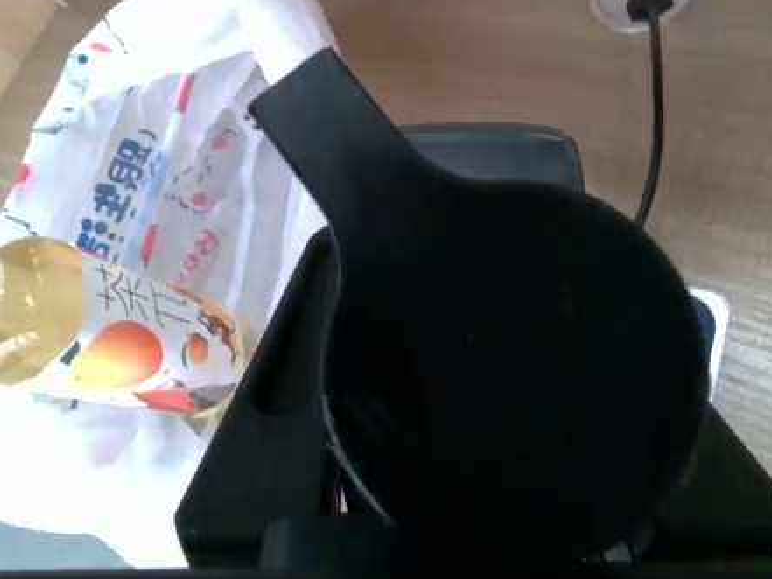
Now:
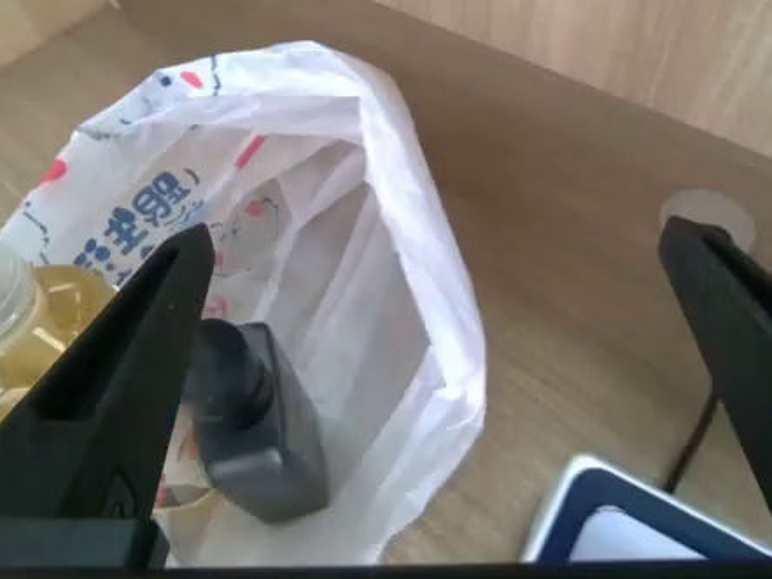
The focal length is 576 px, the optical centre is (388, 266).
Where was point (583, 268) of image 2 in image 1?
[523, 85]
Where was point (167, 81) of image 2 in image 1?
[83, 58]
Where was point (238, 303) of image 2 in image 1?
[224, 230]
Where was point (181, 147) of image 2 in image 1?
[127, 113]
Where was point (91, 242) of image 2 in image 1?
[86, 221]
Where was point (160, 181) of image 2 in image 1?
[123, 149]
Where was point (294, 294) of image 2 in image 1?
[267, 205]
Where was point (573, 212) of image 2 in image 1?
[505, 33]
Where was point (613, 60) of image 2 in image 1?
out of view
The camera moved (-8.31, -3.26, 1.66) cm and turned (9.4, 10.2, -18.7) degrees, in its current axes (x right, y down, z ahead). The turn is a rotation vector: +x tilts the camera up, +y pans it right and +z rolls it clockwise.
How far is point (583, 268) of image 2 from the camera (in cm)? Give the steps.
Same point in image 1: (523, 85)
Lens distortion: small
Corrected for the turn = (523, 85) rotated by (-9.4, -10.2, 18.7) degrees = (450, 220)
Shift in x = 450 - 583 = -133 px
Pixels from centre = 450 - 388 = 62 px
Depth = (focal length · move right - pixels from centre · move ahead) / shift = (576 · (-8.31) - 62 · 1.66) / (-133) = (-4786.56 - 102.92) / (-133) = -4889.48 / (-133) = 36.8 cm
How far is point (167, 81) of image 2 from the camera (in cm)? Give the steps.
Same point in image 1: (83, 58)
Lens distortion: small
Corrected for the turn = (83, 58) rotated by (-9.4, -10.2, 18.7) degrees = (38, 37)
Shift in x = 38 - 167 = -129 px
Pixels from centre = 38 - 388 = -350 px
Depth = (focal length · move right - pixels from centre · move ahead) / shift = (576 · (-8.31) - (-350) · 1.66) / (-129) = (-4786.56 - (-581)) / (-129) = -4205.56 / (-129) = 32.6 cm
